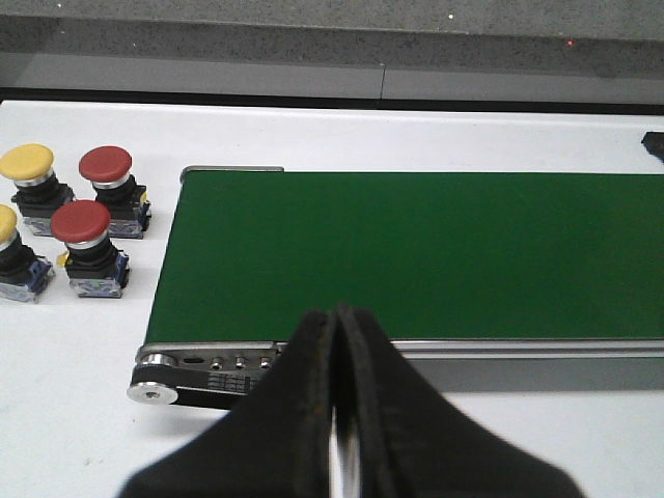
To line the gripper up with the yellow-capped button located at column 28, row 173, it needs to move 0.220 m to the left.
The along-axis distance from the fingertips to the yellow-capped button located at column 28, row 173 works out to 0.277 m.
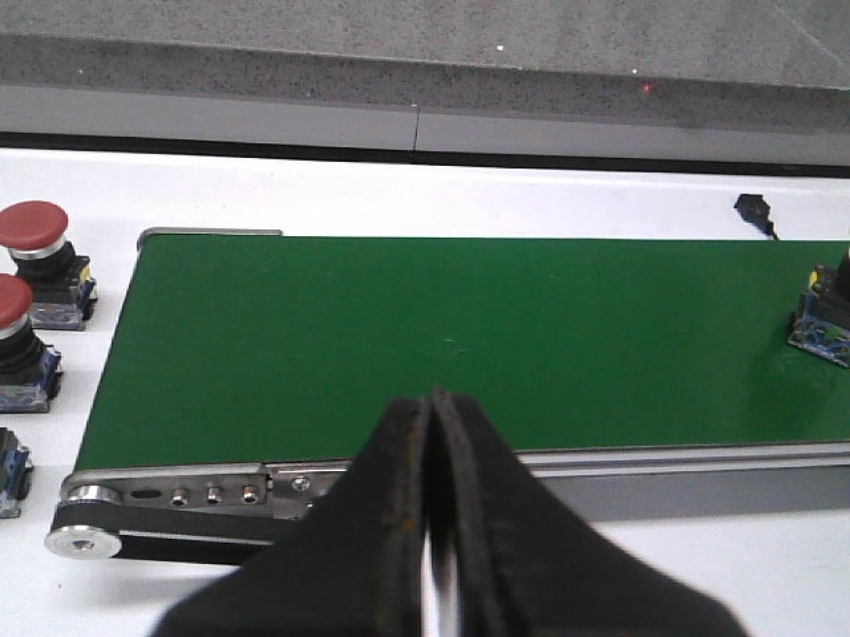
To line the gripper up with the green conveyor belt located at column 465, row 333, it needs to move 0.024 m to the right.
The along-axis distance from the fingertips to the green conveyor belt located at column 465, row 333 works out to 0.220 m.
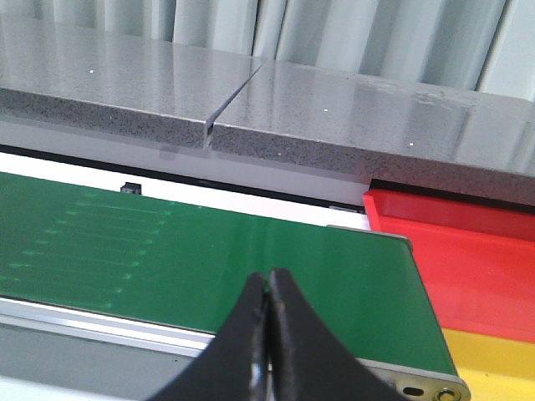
To line the gripper up with the shallow red plastic tray located at column 460, row 251, it needs to move 0.229 m to the right.
The along-axis distance from the fingertips to the shallow red plastic tray located at column 460, row 251 works out to 0.331 m.
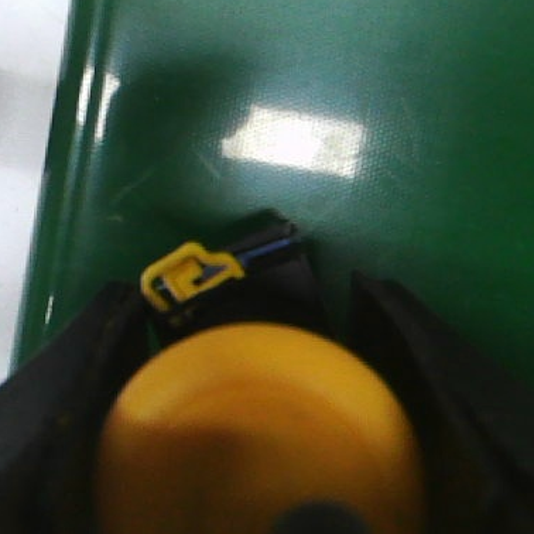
To line the gripper up with the belt located at column 428, row 141, it needs to move 0.042 m to the right.
The along-axis distance from the fingertips to the belt located at column 428, row 141 works out to 0.049 m.
